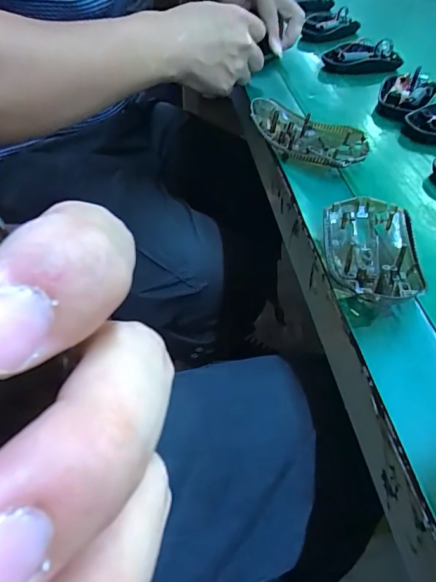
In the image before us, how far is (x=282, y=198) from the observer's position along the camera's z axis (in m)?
0.37

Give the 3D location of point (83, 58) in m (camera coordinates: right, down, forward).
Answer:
(-0.118, -0.205, 0.370)

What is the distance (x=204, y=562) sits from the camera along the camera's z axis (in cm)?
28.1

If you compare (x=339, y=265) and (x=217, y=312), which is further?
(x=217, y=312)

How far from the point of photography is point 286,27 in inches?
21.25

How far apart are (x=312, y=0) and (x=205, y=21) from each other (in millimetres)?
381

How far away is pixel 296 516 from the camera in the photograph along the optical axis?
0.29m

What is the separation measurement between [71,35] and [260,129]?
176 mm

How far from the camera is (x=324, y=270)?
0.977 feet

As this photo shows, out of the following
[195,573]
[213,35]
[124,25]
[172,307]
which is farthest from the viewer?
[172,307]

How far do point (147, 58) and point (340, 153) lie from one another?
19.8 cm

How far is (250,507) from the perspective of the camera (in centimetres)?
28.3

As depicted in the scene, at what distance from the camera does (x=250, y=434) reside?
0.939ft

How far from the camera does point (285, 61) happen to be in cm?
55.1

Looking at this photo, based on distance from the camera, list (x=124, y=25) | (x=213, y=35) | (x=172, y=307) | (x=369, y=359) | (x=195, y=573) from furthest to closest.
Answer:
(x=172, y=307), (x=213, y=35), (x=124, y=25), (x=195, y=573), (x=369, y=359)

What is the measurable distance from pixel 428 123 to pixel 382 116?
77mm

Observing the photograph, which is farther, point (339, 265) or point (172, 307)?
point (172, 307)

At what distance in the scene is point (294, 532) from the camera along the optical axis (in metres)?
0.29

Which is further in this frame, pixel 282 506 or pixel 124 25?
pixel 124 25

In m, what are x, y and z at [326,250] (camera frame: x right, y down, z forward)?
(0.077, -0.028, 0.297)

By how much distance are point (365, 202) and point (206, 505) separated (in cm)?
24.6

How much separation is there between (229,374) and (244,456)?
0.231 feet

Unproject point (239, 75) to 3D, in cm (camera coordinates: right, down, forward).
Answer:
(2.3, -23.6, 46.0)
